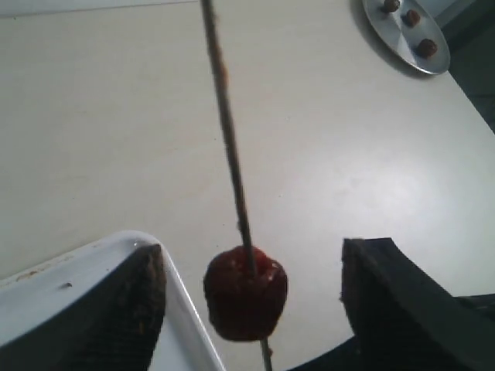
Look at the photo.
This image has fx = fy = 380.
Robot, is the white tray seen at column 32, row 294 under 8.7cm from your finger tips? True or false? false
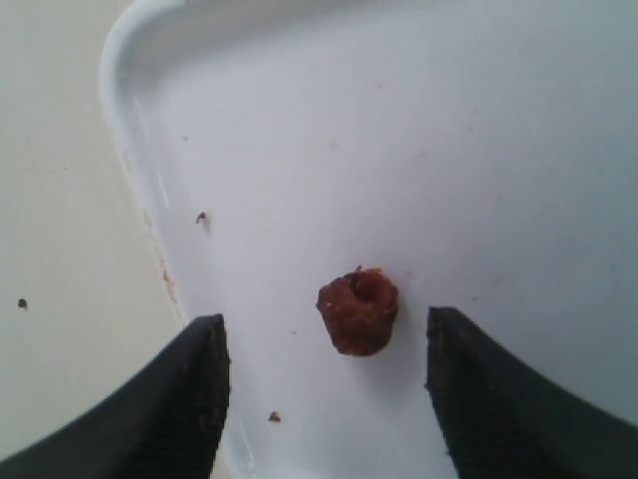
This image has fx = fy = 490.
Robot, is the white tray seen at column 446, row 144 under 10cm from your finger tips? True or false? true
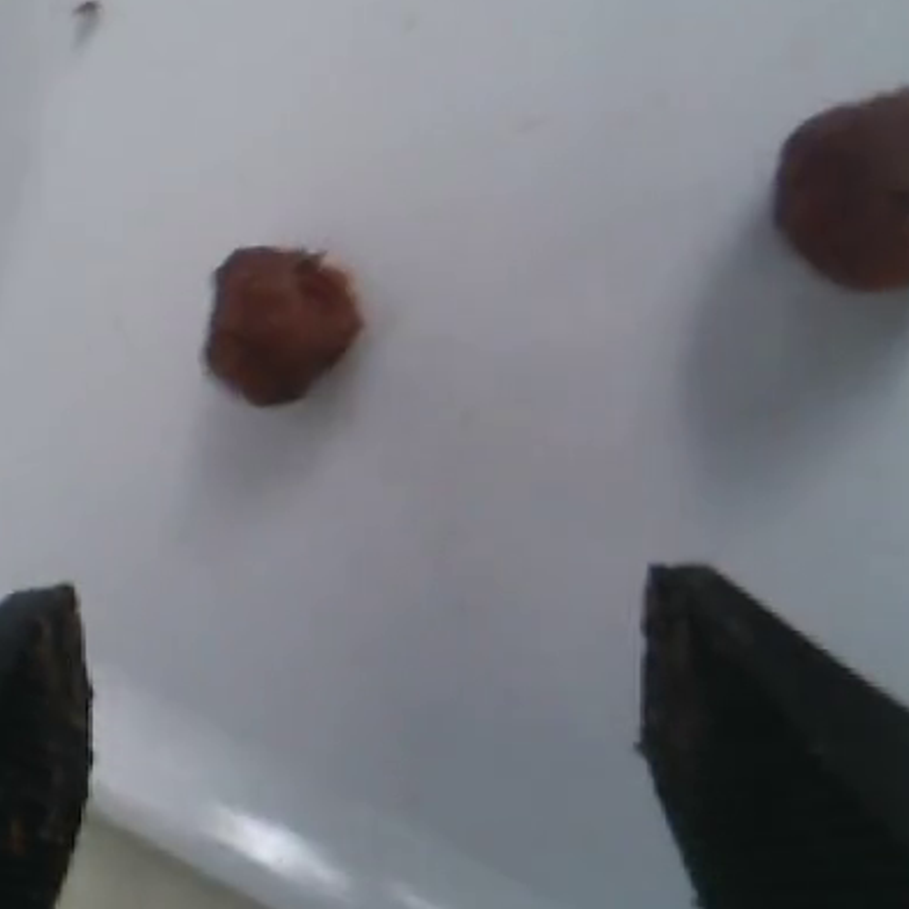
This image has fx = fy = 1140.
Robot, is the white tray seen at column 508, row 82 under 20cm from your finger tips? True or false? true
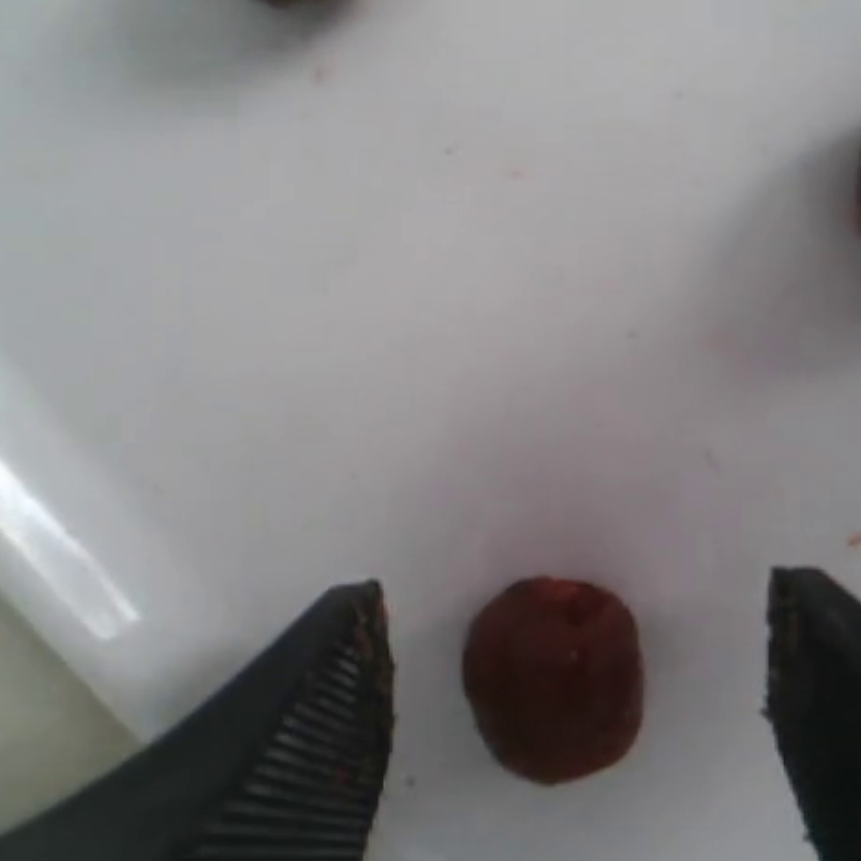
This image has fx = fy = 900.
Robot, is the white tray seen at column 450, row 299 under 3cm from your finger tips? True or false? false
